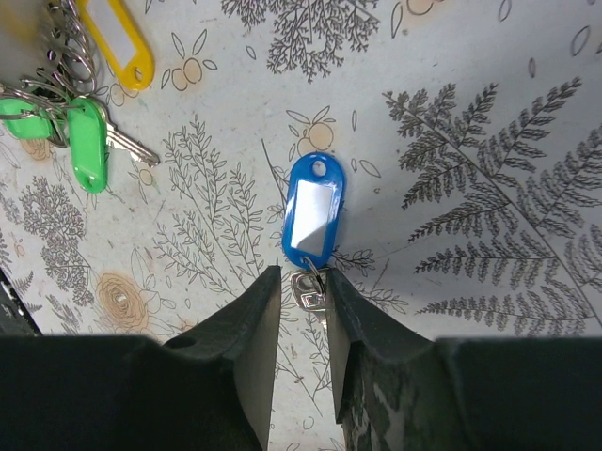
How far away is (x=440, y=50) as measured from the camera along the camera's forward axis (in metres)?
0.112

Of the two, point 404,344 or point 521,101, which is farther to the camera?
point 521,101

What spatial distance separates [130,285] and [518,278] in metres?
0.195

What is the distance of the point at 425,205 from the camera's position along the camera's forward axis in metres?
0.130

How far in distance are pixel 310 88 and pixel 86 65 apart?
0.109 m

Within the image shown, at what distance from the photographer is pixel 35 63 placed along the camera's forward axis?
158 mm

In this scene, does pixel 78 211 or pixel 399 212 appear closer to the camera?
pixel 399 212

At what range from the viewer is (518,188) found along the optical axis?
0.117 m

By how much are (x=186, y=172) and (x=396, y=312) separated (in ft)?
0.362

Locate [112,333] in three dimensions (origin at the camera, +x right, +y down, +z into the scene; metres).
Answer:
(-0.125, 0.067, 0.238)

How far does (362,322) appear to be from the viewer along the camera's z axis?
9.0 cm

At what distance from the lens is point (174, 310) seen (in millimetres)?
204

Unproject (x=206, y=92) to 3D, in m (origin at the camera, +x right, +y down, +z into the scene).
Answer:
(-0.040, -0.056, 0.149)

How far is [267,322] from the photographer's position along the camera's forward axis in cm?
10.9

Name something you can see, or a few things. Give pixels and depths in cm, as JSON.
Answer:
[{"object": "green-capped keys", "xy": [89, 155], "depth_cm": 18.2}, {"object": "small silver key", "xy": [308, 289], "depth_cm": 16.2}, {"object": "fern-printed tablecloth", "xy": [489, 141], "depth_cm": 11.5}]

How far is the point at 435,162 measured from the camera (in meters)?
0.124

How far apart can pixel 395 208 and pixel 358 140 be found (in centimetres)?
2.8

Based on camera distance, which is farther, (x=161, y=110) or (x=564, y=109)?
(x=161, y=110)
